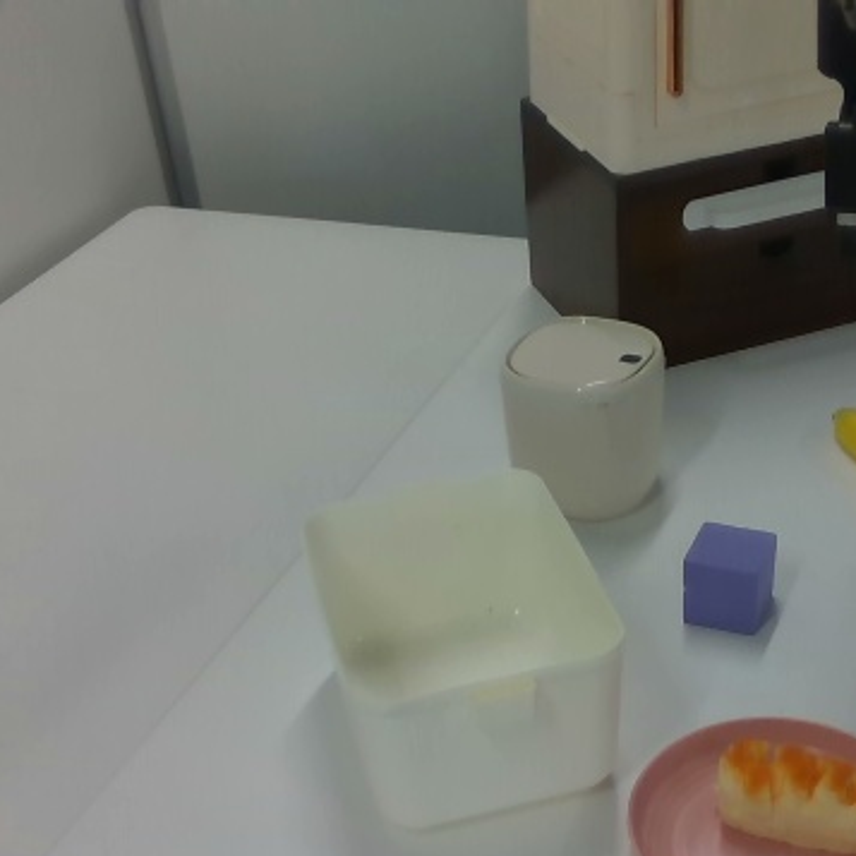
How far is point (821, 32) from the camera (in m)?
0.983
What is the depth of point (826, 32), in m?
0.977
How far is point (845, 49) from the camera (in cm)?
96.9
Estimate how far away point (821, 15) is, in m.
0.976
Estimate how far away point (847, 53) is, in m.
0.970
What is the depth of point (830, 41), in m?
0.975
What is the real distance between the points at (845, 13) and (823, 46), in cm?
2.7
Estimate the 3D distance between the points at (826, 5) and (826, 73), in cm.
4.3
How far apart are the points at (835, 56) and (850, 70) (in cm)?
1.4
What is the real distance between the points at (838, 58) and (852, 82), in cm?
1.8
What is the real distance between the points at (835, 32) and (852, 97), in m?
0.043
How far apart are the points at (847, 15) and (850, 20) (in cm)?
0.4
